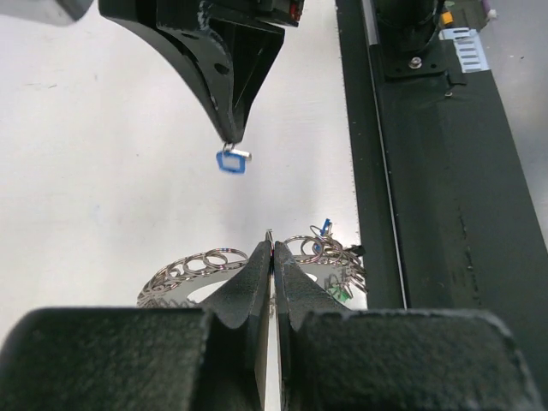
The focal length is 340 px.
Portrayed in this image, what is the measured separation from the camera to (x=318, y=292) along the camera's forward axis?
0.09m

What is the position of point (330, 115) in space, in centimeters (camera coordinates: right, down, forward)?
(6.4, -11.3, 39.6)

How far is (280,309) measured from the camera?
79mm

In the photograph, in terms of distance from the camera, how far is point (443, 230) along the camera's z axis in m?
0.33

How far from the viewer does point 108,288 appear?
1.171 feet

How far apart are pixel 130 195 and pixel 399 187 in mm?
304

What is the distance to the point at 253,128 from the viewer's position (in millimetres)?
404

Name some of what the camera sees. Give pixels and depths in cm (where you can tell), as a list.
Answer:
- keyring [193,267]
- single blue-tagged key [231,161]: 26.3 cm
- black base rail [427,170]: 34.9 cm

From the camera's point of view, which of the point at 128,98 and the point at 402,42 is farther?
the point at 128,98

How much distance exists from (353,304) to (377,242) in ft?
0.22

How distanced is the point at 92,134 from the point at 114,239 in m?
0.16

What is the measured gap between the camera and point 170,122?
1.398 ft

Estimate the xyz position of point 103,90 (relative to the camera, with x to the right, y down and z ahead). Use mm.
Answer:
(-241, -168, 465)

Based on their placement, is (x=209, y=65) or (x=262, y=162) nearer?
(x=209, y=65)

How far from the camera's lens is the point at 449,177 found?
343 millimetres

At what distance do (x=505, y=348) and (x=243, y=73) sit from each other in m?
0.20

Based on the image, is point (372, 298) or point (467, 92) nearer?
point (372, 298)

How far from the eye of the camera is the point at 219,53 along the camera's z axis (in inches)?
6.34
